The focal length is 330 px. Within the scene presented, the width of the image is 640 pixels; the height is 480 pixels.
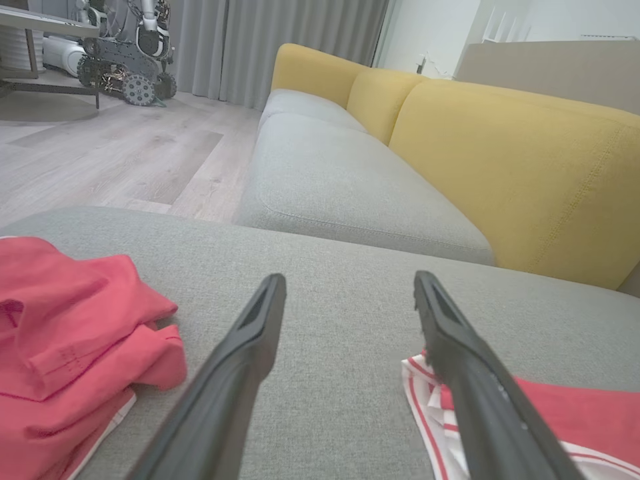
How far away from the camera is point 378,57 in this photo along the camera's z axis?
3132mm

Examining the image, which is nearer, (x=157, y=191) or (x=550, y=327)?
(x=550, y=327)

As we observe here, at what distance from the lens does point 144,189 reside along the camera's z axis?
1.295 metres

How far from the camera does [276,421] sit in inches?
8.13

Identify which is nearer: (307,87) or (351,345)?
(351,345)

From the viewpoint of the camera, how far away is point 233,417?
0.218 ft

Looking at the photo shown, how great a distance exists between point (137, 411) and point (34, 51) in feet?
10.630

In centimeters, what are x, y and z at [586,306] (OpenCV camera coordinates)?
(40.7, 10.1, 45.4)

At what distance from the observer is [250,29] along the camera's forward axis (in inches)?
124.41

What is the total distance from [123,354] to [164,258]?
169mm

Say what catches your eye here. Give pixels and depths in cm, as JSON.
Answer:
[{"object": "crumpled red garment", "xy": [21, 333], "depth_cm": 17.2}]

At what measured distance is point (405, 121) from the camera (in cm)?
146.6

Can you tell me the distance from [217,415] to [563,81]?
1.394 metres

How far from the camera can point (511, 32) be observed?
5.174 ft

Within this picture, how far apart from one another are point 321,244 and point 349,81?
8.245ft

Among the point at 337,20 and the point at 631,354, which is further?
the point at 337,20

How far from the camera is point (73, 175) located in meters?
1.266

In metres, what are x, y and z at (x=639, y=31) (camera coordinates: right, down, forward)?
(1.089, -0.720, 0.996)
